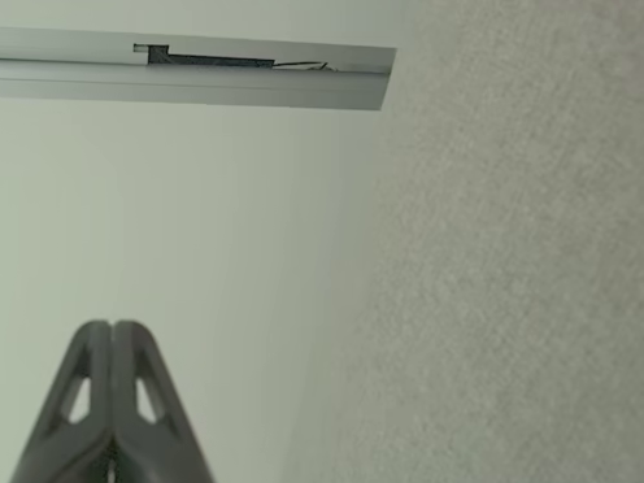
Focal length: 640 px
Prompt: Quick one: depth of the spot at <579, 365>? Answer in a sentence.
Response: The distance from the camera to the spot at <579, 365> is 21.0 cm.

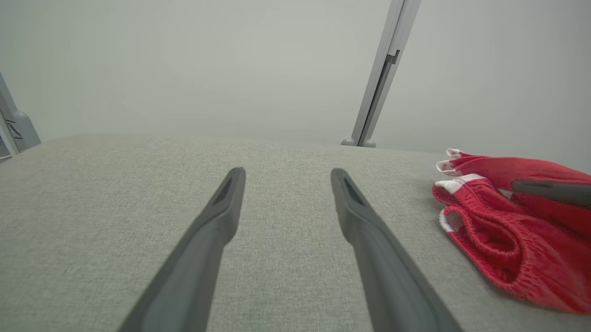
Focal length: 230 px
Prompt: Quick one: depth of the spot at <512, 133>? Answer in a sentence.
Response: The distance from the camera to the spot at <512, 133> is 71.6 cm.

